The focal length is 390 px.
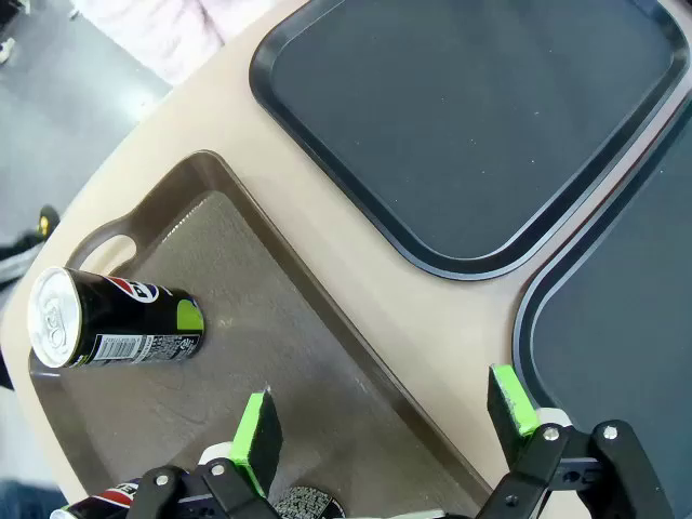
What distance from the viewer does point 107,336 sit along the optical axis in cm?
16.9

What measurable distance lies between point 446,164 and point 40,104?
1.908m

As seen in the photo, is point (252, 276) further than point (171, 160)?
No

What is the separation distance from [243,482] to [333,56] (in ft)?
0.946

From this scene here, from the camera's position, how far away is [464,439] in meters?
0.228

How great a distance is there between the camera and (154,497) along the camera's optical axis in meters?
0.077

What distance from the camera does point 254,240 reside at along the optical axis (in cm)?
26.3

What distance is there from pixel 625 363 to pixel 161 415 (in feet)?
1.102

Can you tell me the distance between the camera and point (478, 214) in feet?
0.784

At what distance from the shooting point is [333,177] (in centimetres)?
25.3

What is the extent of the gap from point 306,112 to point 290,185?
0.057 m

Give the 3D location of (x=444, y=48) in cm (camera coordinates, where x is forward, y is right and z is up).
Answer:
(25.4, 6.9, 17.4)

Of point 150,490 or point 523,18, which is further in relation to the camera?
point 523,18

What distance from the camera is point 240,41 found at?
28.8cm

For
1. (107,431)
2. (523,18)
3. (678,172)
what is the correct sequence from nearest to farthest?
(678,172), (523,18), (107,431)

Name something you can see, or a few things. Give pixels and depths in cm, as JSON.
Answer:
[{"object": "glossy brown tray", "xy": [270, 324], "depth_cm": 25.5}, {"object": "Pepsi can", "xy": [114, 330], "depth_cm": 17.3}]

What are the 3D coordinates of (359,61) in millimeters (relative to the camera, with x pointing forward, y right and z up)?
(264, 4, 165)

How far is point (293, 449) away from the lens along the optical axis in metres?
0.244
